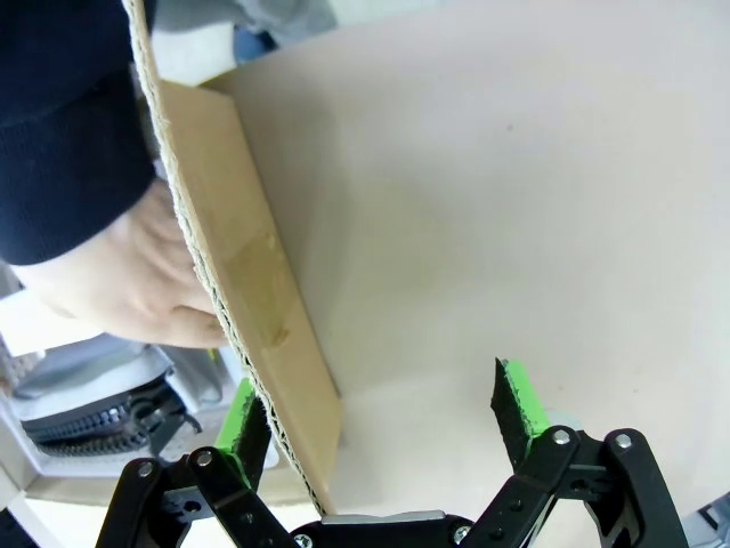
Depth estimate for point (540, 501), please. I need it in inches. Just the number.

3.0

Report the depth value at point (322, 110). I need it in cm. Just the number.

25.6

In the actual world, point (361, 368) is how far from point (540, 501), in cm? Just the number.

23.7

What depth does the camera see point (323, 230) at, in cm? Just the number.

28.0

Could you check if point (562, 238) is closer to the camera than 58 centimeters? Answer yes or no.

yes

